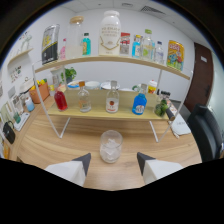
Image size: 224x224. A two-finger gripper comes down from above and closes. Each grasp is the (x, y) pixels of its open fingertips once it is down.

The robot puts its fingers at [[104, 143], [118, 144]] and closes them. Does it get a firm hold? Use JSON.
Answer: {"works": false, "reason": "too_narrow"}

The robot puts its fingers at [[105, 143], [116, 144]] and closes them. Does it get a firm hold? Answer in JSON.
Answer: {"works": false, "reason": "too_narrow"}

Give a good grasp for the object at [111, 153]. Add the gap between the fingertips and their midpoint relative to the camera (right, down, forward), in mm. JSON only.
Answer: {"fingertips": [[97, 142], [125, 145]], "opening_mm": 82, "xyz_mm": [-3, 93, 244]}

